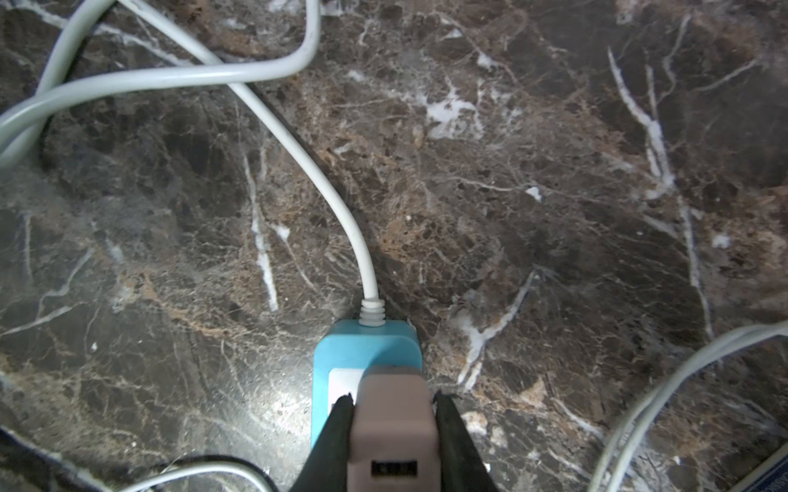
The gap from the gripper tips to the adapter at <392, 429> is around 2.0 centimeters.
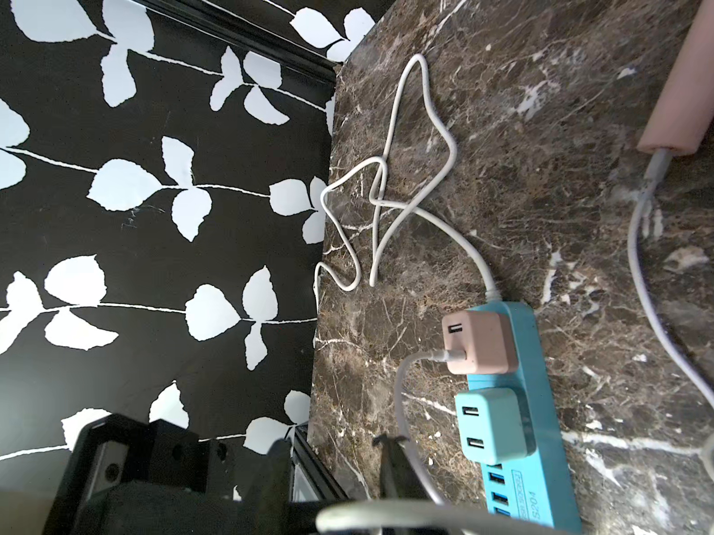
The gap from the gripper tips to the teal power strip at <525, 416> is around 18.0 centimeters.
